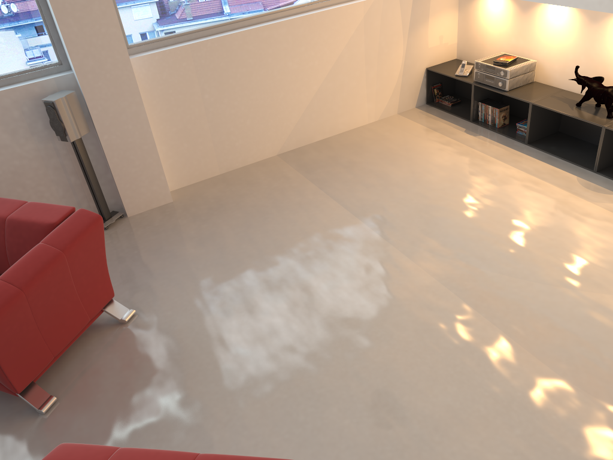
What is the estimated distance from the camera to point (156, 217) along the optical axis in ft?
14.6

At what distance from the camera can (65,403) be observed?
9.50ft

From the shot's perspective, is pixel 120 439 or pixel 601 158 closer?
pixel 120 439

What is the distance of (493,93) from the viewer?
521 cm

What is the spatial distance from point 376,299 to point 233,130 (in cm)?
232

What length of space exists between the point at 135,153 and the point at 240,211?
3.18 ft

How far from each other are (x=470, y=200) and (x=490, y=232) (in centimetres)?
44

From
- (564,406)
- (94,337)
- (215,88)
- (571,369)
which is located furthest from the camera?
(215,88)

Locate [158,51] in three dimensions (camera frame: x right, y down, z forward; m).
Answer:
(-1.18, -1.43, 4.24)

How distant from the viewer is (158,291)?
3615mm

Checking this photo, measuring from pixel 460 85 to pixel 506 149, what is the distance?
137 cm

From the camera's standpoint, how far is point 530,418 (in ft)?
8.15

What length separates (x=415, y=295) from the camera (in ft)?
10.8

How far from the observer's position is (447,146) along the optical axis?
489 cm

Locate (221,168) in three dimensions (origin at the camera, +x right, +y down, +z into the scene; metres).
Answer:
(-0.80, -0.58, 4.95)

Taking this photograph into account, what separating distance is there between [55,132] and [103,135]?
0.33 m

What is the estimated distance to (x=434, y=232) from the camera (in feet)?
12.5

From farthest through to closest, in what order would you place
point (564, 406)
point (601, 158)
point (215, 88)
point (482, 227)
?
point (215, 88) → point (601, 158) → point (482, 227) → point (564, 406)

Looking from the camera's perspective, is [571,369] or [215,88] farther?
[215,88]

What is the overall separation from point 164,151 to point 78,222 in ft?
5.44

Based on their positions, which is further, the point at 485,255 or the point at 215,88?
the point at 215,88

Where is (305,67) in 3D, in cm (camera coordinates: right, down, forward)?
(-1, -150, 490)

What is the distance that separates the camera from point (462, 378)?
2.72 meters
